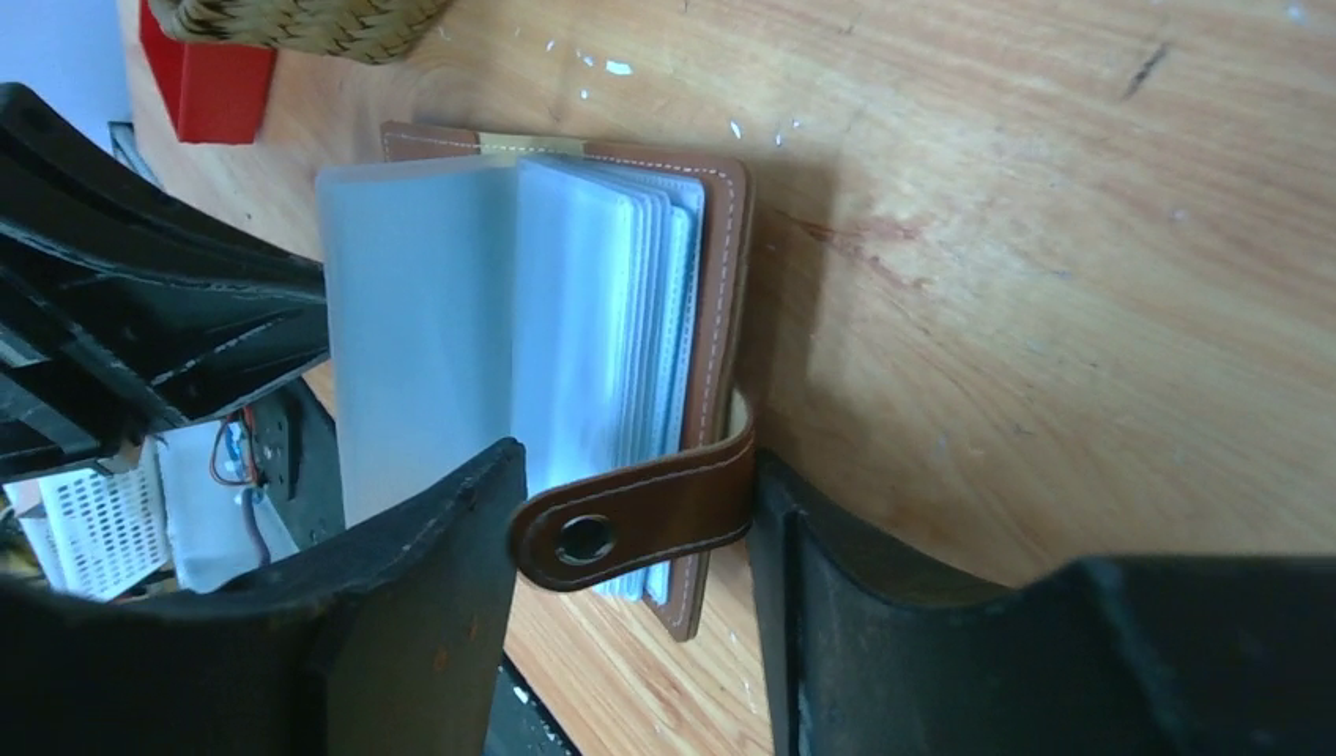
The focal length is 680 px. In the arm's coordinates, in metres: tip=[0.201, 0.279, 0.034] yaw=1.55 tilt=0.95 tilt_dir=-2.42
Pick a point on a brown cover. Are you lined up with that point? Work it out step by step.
Brown cover: at (675, 503)
Going straight down, the gripper lands at: (634, 455)
Error right in the image ≈ 0.027 m
Error up in the image ≈ 0.003 m
Image right, in the arm's axes = (cos(yaw), sin(yaw)) = (cos(1.55), sin(1.55)) = (0.021, 1.000)
Image up, in the arm's axes = (-sin(yaw), cos(yaw)) = (-1.000, 0.021)
Move = error right × image right + error up × image up = 0.027 × (0.021, 1.000) + 0.003 × (-1.000, 0.021) = (-0.002, 0.027) m
Target = tip + move = (0.201, 0.279) + (-0.002, 0.027) = (0.199, 0.306) m
Distance to move = √((-0.002)² + 0.027²) = 0.027 m
Lined up (within 0.02 m)? 0.027 ≥ 0.02, so no
